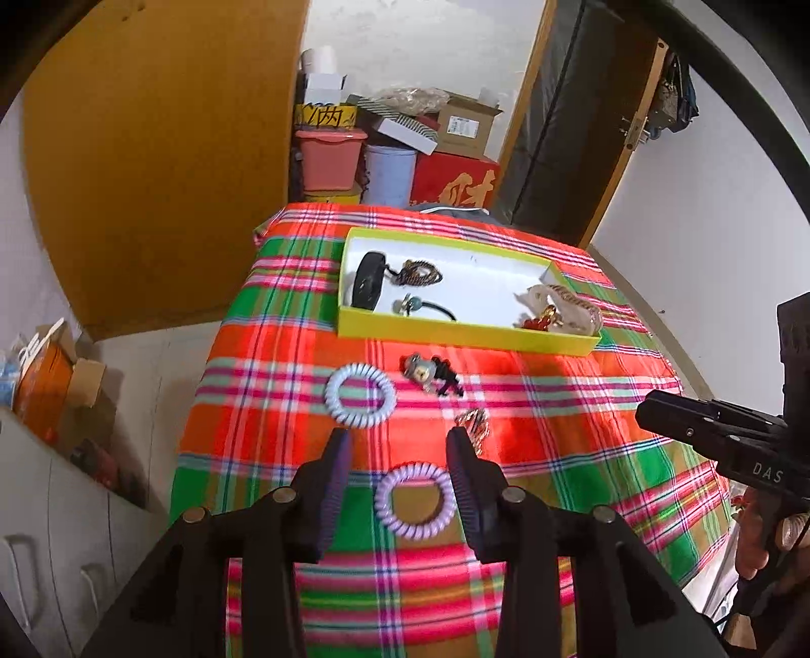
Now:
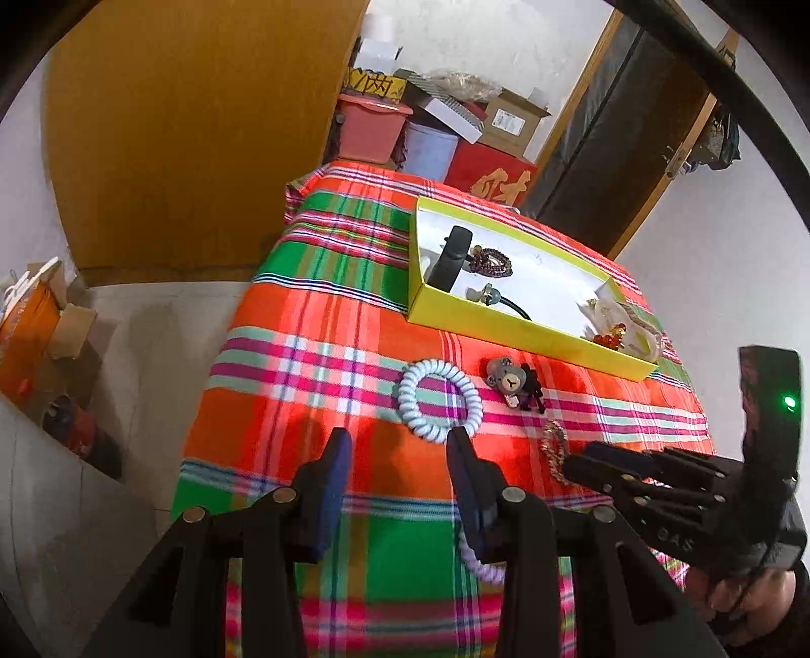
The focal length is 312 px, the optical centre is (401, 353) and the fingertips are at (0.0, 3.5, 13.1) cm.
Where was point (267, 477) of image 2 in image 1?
[232, 465]
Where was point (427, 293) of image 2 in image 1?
[344, 313]
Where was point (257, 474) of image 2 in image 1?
[225, 464]
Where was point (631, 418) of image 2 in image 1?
[571, 392]
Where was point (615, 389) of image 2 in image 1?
[553, 366]
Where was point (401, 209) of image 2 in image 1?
[342, 240]
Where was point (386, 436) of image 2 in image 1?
[316, 425]
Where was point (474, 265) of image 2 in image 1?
[399, 279]
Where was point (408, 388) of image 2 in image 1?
[332, 387]
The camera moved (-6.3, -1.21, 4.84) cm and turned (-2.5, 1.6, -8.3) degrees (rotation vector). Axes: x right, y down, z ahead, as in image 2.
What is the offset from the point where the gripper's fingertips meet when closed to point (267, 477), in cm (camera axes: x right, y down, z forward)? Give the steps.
Match in image 1: (232, 465)
Lens distortion: too large to triangulate
Depth by eye ≈ 12.7 cm
Right of the camera ≈ -6.2 cm
Down from the camera ≈ 5.7 cm
Offset = (right, down, depth) − fingertips = (-6.2, 5.7, 12.7) − (0.0, 3.5, 13.1) = (-6.2, 2.2, -0.4) cm
If I closed now, would that point be between the fingertips? no
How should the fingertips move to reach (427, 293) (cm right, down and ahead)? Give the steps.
Match in image 1: (344, 313)
Lens distortion: small
Without the rotation = (344, 313) rotated by (2.5, -1.6, 8.3) degrees = (342, 290)
Disparity in x = 342 − 427 = -85 px
Pixels from centre = 342 − 401 = -59 px
Depth = (focal length × move right − pixels from centre × move ahead) / disparity = (312 × (-6.3) − (-59) × 4.84) / (-85) = (-1965.6 − (-285.56)) / (-85) = -1680.04 / (-85) = 19.8 cm
Right of the camera = (x − centre x) × depth / focal length = (427 − 401) × 19.8 / 312 = 1.7 cm
Down from the camera = (y − centre y) × depth / focal length = (293 − 353) × 19.8 / 312 = -3.8 cm
Offset = (right, down, depth) − fingertips = (1.7, -3.8, 19.8) − (0.0, 3.5, 13.1) = (1.7, -7.3, 6.7) cm
If I closed now, would that point be between the fingertips? no
